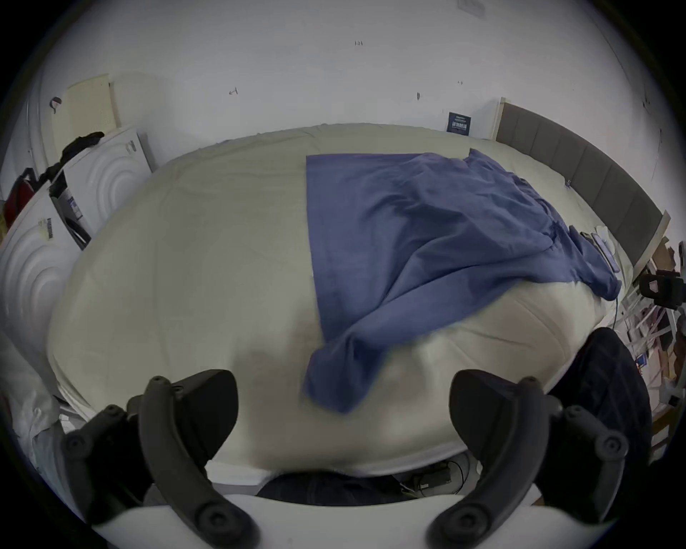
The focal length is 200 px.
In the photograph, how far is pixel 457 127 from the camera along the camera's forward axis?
929 millimetres

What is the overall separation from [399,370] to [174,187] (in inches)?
25.37

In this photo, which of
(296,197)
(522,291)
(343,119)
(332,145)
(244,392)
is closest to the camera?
(244,392)

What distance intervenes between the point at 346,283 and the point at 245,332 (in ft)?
0.370

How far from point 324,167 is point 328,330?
34.2cm

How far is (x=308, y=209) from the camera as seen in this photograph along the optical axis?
0.289 metres

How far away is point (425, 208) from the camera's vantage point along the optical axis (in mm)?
271

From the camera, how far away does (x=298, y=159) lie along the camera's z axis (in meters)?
0.424

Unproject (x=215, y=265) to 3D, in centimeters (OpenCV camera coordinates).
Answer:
(-16.1, -1.2, 22.3)

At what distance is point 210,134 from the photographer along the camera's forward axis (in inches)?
31.00

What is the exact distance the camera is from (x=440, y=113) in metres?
0.868

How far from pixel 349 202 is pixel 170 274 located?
28.5cm

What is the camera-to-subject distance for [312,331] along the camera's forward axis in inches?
7.10

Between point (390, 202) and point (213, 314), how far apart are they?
0.923 ft

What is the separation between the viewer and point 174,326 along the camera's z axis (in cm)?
17.2

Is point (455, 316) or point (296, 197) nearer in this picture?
point (455, 316)

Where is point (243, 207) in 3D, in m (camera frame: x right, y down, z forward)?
(-0.165, -0.111, 0.297)

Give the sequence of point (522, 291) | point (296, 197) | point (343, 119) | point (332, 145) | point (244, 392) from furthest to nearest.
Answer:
point (343, 119) > point (332, 145) > point (296, 197) > point (522, 291) > point (244, 392)

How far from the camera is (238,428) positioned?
4.91 inches

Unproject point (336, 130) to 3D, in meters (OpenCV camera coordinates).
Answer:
(-0.026, -0.545, 0.644)

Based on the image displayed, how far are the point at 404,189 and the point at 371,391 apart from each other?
0.305m

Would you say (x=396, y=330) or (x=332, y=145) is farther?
(x=332, y=145)

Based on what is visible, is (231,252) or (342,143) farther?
(342,143)
